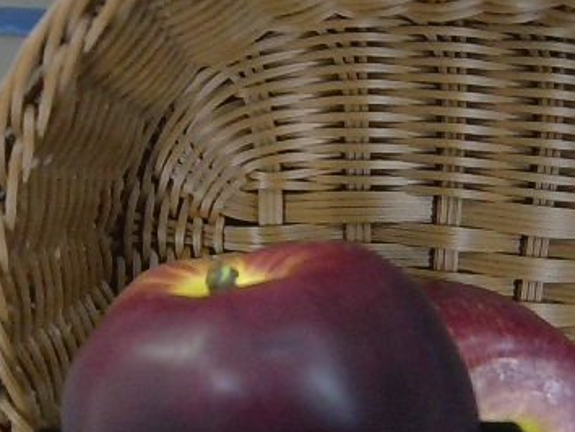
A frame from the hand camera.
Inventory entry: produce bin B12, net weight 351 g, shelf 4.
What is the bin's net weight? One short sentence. The net weight is 351 g.
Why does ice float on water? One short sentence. Ice floats because it is less dense than liquid water.
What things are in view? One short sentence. Two dark red apples and a woven wicker basket are in view.
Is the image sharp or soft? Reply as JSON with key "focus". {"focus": "soft"}
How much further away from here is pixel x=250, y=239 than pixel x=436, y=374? The gap is 0.108 meters.
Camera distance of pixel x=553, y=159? That's 0.263 meters.
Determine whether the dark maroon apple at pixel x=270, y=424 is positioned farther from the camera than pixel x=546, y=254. No.
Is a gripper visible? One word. No
